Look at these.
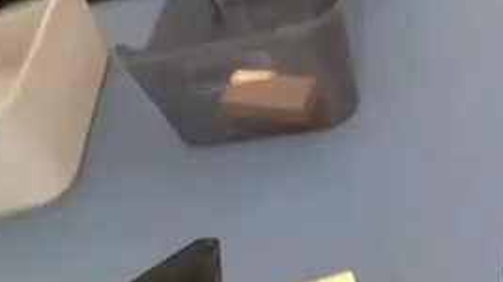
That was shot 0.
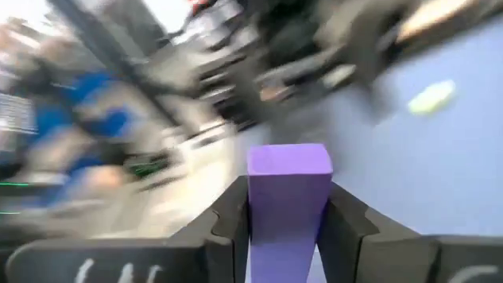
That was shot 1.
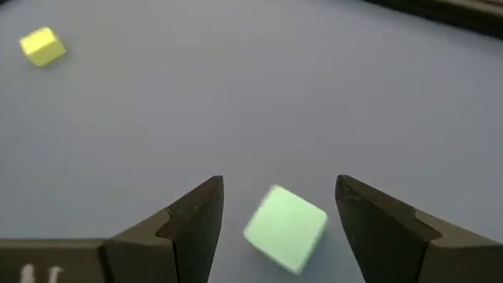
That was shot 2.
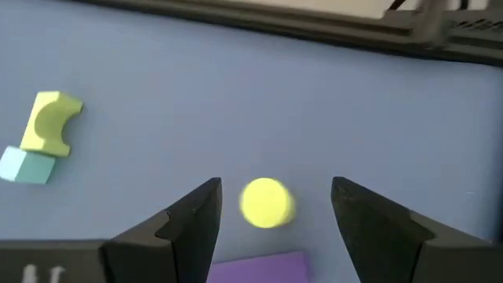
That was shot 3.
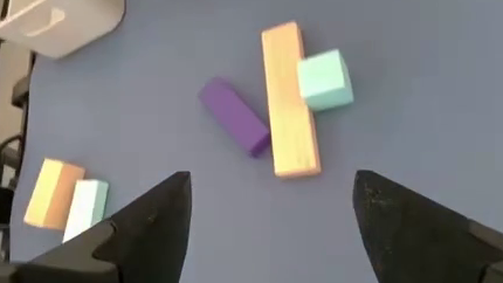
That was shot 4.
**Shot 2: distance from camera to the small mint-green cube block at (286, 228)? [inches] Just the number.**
4.6

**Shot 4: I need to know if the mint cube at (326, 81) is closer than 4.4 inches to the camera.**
No

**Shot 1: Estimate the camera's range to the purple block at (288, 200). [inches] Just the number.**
3.1

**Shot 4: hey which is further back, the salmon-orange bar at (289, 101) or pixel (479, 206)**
salmon-orange bar at (289, 101)

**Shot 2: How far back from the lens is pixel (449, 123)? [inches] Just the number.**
6.3

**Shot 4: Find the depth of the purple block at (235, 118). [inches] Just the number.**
11.4

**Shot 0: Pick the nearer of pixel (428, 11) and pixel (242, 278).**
pixel (242, 278)

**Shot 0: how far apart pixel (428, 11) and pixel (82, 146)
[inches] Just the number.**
10.1

